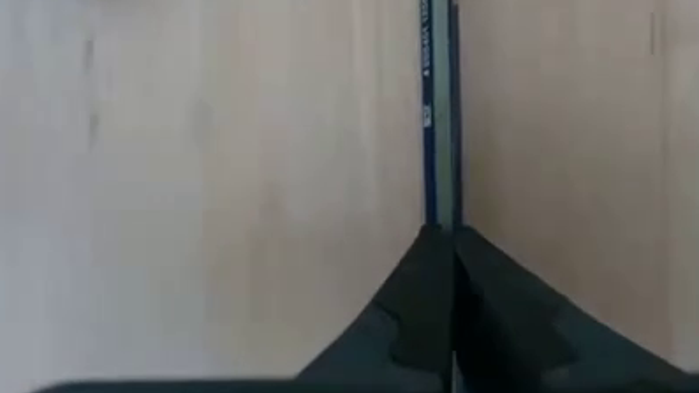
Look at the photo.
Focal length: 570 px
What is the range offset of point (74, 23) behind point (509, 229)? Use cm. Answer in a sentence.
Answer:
The gap is 2.0 centimetres.
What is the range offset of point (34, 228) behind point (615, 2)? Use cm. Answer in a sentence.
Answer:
The gap is 3.4 centimetres.
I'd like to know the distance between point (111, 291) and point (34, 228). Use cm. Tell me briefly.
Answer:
~2.4 centimetres
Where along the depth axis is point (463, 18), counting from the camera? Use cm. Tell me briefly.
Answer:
Looks like 10.8 centimetres.
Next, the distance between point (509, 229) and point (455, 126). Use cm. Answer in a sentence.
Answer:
My estimate is 2.3 centimetres.
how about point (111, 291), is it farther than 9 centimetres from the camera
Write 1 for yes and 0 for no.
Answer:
1
